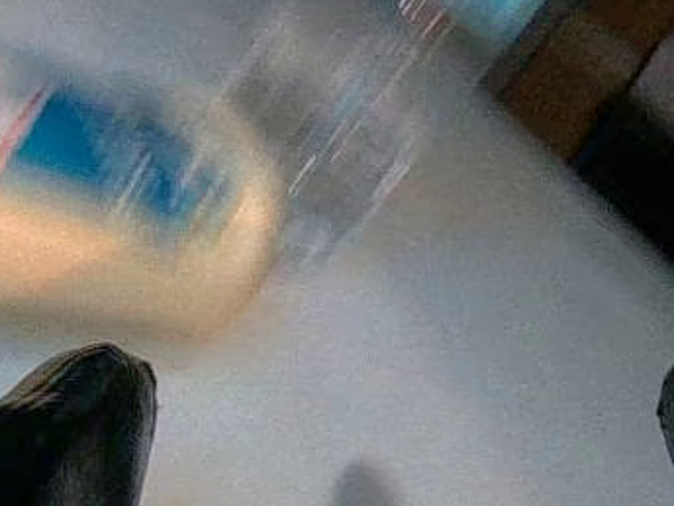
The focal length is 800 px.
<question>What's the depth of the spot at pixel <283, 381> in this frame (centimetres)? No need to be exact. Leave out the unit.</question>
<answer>20</answer>
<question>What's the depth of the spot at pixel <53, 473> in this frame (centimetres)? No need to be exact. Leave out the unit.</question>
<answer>7</answer>
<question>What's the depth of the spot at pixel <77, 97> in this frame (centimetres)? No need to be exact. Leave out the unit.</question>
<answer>16</answer>
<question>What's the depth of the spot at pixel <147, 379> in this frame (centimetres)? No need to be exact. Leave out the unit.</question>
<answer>10</answer>
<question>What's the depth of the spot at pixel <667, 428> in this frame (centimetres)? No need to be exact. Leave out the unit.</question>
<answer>10</answer>
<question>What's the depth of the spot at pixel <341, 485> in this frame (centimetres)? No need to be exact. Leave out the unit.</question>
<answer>18</answer>
